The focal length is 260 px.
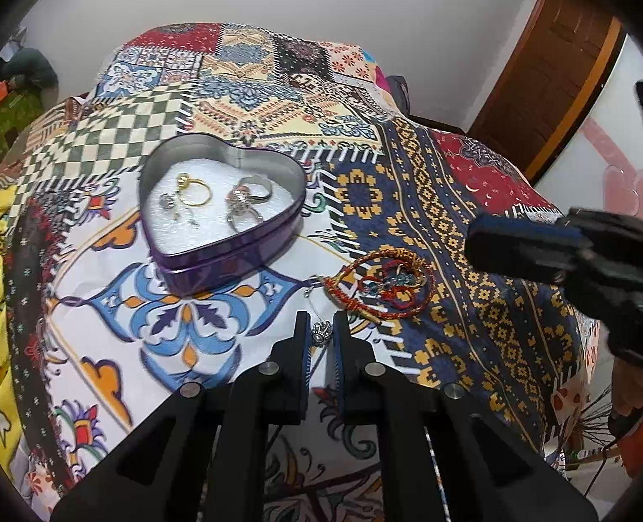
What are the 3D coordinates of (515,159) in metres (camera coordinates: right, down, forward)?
(1.358, -0.702, 1.308)

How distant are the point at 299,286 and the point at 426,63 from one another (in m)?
1.83

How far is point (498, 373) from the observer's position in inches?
5.14

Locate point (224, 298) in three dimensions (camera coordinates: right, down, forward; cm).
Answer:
(-4.8, 1.9, 12.0)

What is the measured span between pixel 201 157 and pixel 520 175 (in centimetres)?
39.5

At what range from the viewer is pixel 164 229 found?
108mm

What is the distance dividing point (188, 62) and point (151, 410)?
23.67 inches

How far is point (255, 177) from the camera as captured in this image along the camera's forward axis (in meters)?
0.15

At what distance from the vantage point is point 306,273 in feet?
0.46

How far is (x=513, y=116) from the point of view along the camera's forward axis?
1.23 meters

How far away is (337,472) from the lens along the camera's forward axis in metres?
0.08

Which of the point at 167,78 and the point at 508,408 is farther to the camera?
the point at 167,78

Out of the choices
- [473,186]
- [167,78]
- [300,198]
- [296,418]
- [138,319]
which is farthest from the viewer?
[167,78]

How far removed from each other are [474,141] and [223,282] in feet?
1.09

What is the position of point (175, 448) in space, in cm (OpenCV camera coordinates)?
(-3.5, 4.5, 4.1)

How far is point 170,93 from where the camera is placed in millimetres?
167

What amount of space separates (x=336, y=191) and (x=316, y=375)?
0.13 m

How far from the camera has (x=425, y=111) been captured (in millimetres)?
1599

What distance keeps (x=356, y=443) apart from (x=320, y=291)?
0.08 metres

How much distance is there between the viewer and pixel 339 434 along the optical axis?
9.4 centimetres

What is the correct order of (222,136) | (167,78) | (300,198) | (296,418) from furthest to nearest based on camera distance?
1. (167,78)
2. (222,136)
3. (300,198)
4. (296,418)

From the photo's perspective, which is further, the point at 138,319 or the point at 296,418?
the point at 138,319

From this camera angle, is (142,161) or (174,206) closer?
(174,206)
